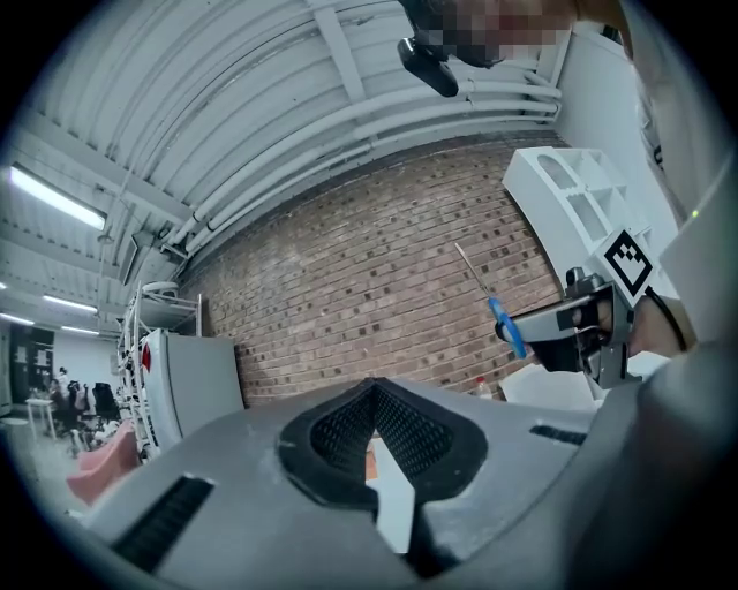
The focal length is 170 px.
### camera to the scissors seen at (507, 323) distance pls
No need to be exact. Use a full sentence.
The range from the camera to the scissors seen at (507, 323) is 16 centimeters.

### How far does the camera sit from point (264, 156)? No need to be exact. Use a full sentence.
From the look of it, point (264, 156) is 87 centimeters from the camera.

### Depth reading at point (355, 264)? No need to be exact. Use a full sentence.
From the look of it, point (355, 264) is 102 centimeters from the camera.

